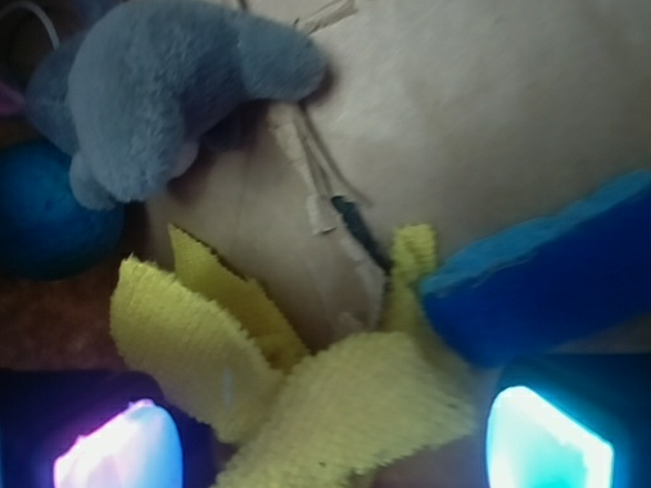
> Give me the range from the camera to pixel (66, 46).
Close to 3.8 inches.
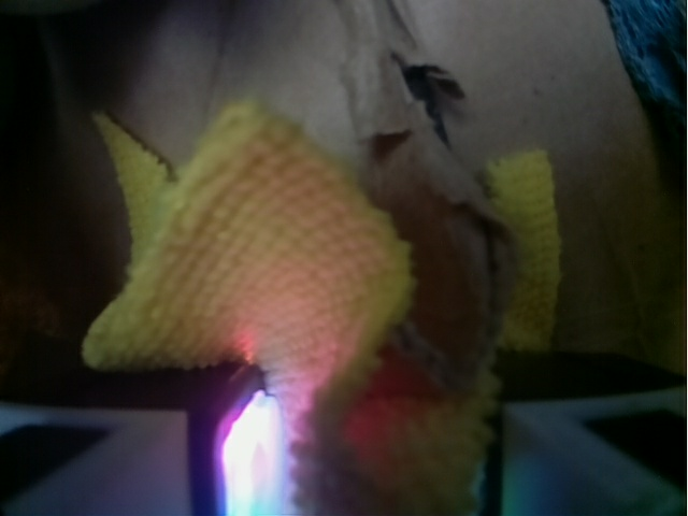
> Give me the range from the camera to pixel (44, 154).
Close to 2.6 inches.
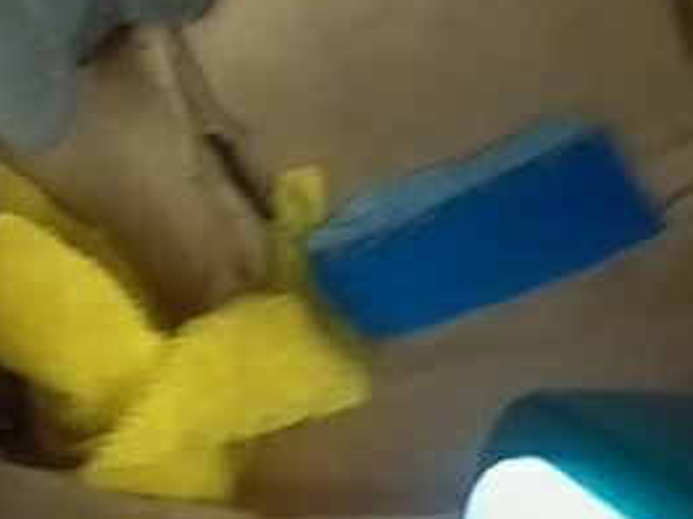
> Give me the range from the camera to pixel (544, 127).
Close to 8.0 inches.
